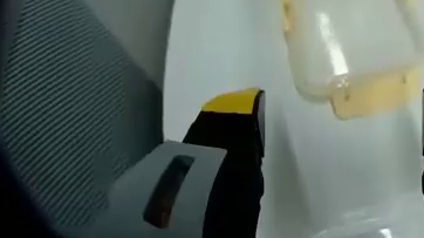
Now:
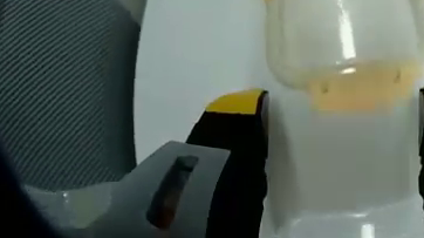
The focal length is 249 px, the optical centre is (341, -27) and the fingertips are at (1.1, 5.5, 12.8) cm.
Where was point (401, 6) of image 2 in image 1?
[396, 25]
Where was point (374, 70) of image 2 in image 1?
[383, 77]
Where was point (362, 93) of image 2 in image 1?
[376, 98]
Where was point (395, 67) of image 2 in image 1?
[400, 74]
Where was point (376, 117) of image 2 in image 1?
[390, 117]
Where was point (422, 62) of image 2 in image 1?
[420, 68]
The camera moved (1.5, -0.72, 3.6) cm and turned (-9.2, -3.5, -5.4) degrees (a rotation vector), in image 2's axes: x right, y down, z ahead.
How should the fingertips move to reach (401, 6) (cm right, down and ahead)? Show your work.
Same point in image 1: (396, 25)
Lens distortion: too large to triangulate
Depth by eye ≈ 17.2 cm
Right of the camera = (x - centre x) × depth / focal length = (401 - 341) × 17.2 / 249 = 4.1 cm
Down from the camera = (y - centre y) × depth / focal length = (6 - (-27)) × 17.2 / 249 = 2.3 cm
Offset = (right, down, depth) - fingertips = (4.1, 2.3, 17.2) - (1.1, 5.5, 12.8) = (3.0, -3.2, 4.4) cm
Would the fingertips close on that exact spot? no
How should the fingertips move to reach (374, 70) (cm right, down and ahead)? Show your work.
Same point in image 1: (383, 77)
Lens distortion: too large to triangulate
Depth by eye ≈ 14.8 cm
Right of the camera ≈ 2.0 cm
Down from the camera ≈ 6.1 cm
Offset = (right, down, depth) - fingertips = (2.0, 6.1, 14.8) - (1.1, 5.5, 12.8) = (0.9, 0.6, 2.0) cm
Would the fingertips close on that exact spot? no
